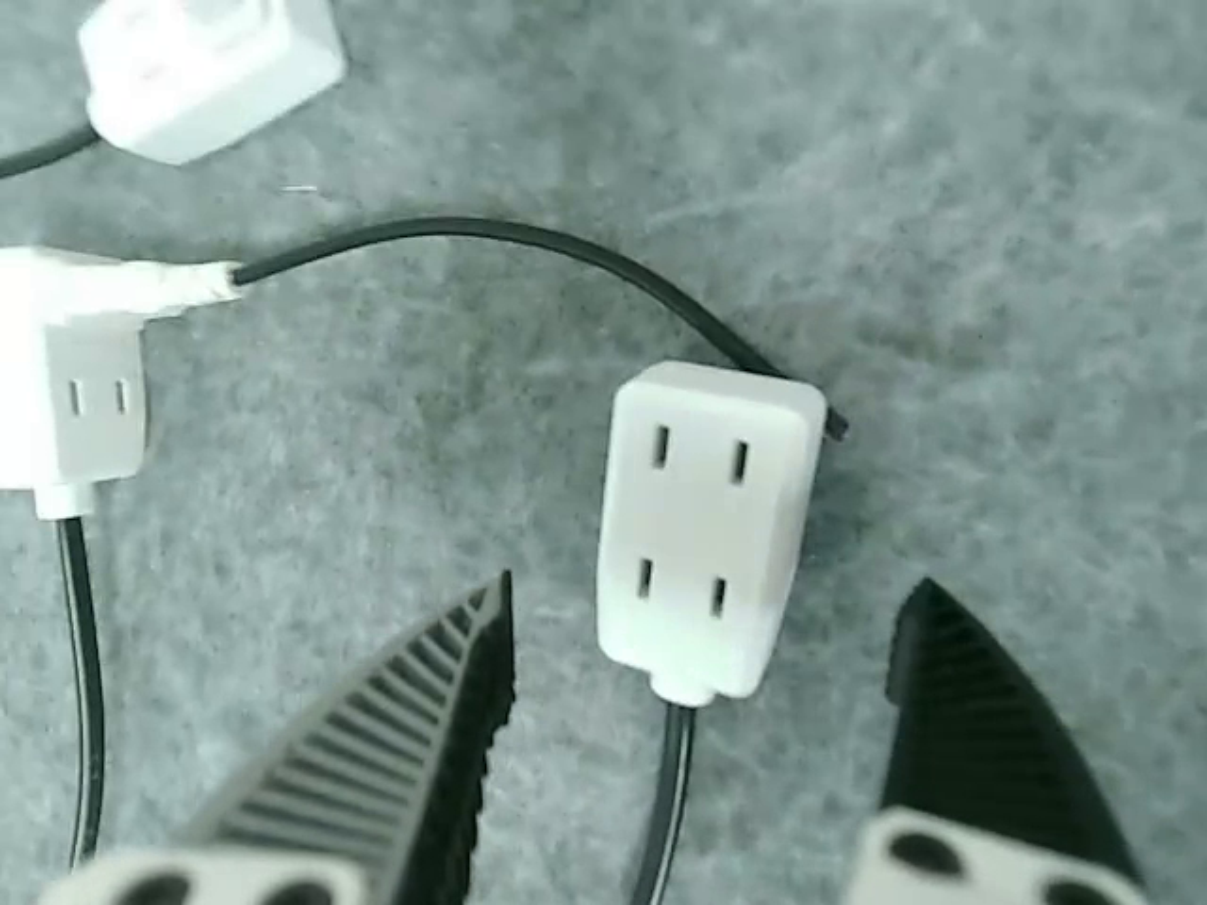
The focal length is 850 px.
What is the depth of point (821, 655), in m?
0.146
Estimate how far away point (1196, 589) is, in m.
0.129
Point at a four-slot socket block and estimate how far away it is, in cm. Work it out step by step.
Pixel: (708, 538)
Endpoints: (666, 701), (727, 370)
Size in the image = sqrt((727 - 666)^2 + (701 - 370)^2) = 337 px
Real size ≈ 5.4 cm
Depth = focal length * real size / size in the image = 850 * 5.4 / 337 = 13.6 cm
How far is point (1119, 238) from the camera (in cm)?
12.7
